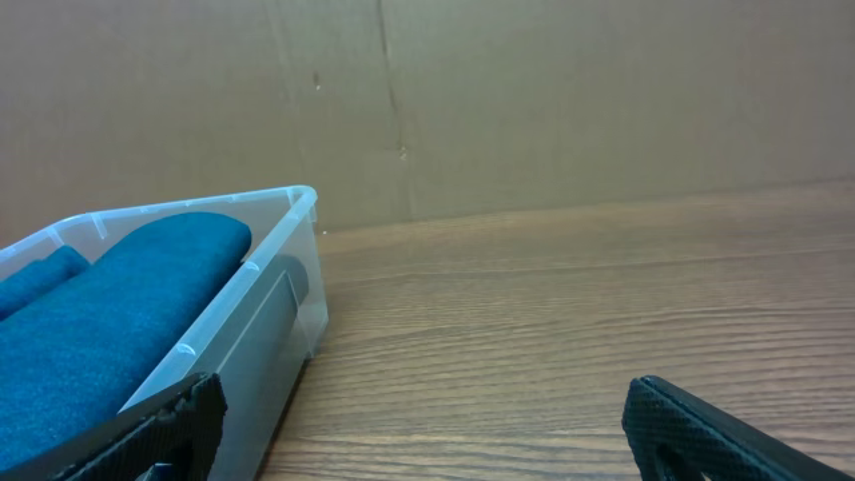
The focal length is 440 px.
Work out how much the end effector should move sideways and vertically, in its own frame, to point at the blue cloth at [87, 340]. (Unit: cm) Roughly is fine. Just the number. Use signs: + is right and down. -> (-18, 8)
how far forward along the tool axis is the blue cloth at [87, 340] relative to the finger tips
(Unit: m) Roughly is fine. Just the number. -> 0.12
